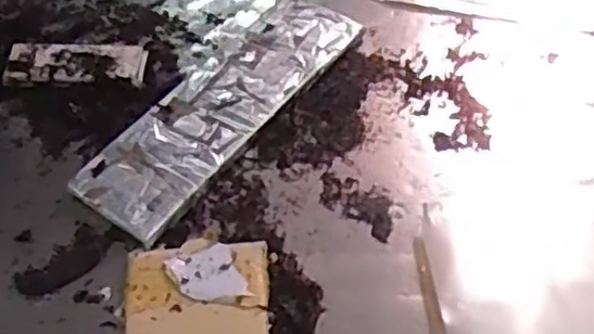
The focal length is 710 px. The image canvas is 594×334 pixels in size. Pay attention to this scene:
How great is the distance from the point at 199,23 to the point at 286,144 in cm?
29.1

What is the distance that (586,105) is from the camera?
0.948 meters

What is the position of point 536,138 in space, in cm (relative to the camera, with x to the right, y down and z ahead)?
(30.1, -3.6, 91.9)

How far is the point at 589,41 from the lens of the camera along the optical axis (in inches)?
39.78

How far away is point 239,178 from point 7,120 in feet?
1.181

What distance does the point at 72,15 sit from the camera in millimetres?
1090

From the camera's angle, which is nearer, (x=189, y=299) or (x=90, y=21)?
(x=189, y=299)

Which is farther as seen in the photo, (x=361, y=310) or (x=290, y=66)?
(x=290, y=66)

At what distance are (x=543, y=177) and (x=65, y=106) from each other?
63.4 centimetres

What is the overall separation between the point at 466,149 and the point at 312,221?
8.73 inches

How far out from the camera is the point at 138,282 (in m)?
0.772

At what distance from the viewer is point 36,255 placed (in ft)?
2.689

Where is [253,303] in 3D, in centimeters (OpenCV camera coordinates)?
(-4.7, 14.7, 75.8)

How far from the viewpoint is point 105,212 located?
0.828 m

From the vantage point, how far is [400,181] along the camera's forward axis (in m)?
0.868

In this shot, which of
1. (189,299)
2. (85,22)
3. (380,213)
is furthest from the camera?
(85,22)

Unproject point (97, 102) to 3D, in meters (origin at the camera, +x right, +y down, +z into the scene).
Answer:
(-0.272, -0.088, 0.944)

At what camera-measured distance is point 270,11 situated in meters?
1.066

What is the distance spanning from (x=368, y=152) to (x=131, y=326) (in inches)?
14.36

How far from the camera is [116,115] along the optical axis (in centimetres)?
93.0

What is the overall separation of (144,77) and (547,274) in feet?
1.881

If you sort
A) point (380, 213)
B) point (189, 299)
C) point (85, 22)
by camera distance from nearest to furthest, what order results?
point (189, 299) → point (380, 213) → point (85, 22)

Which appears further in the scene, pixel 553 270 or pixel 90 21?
pixel 90 21
